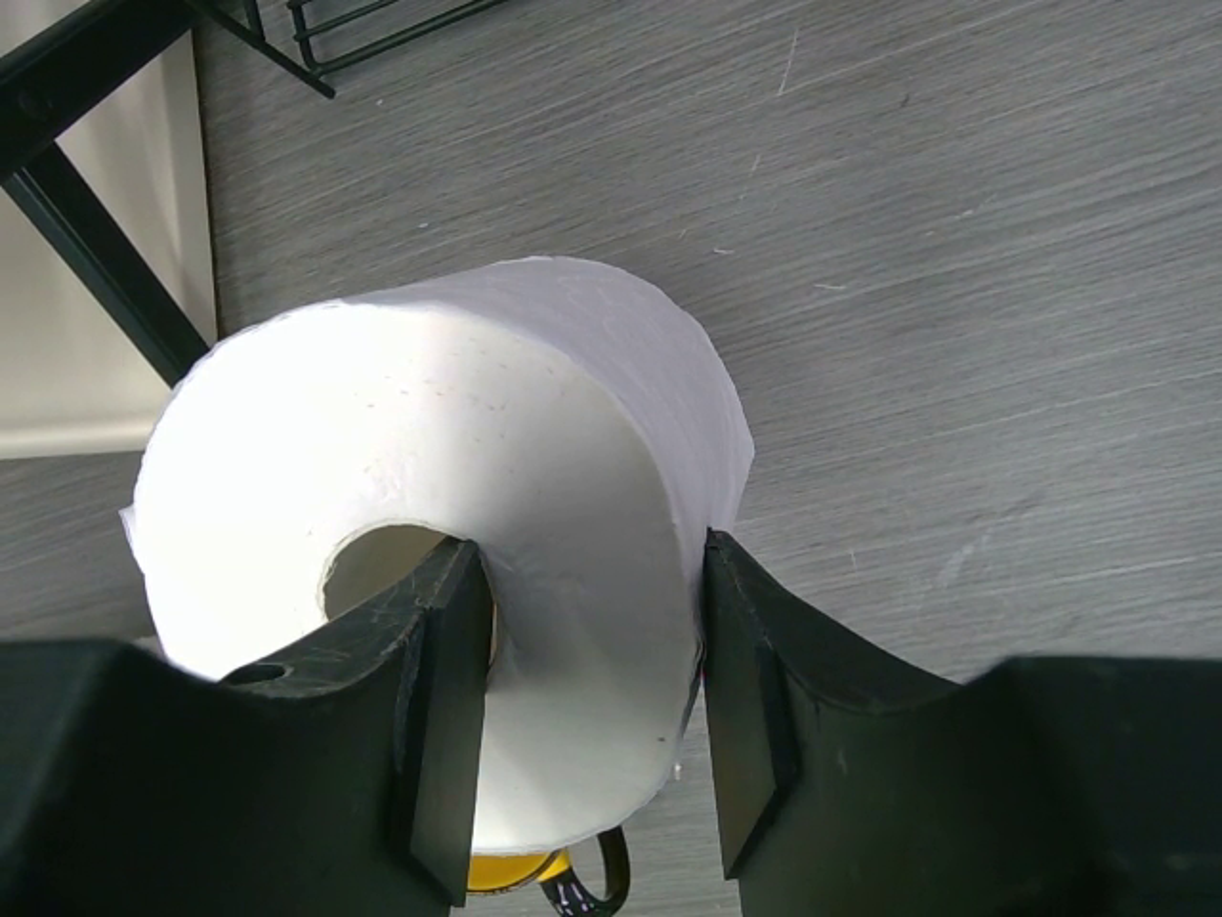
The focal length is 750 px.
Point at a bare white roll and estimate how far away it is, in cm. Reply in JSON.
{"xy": [531, 409], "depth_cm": 11.6}
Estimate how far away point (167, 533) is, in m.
0.134
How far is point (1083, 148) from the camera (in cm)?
28.6
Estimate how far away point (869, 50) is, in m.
0.303
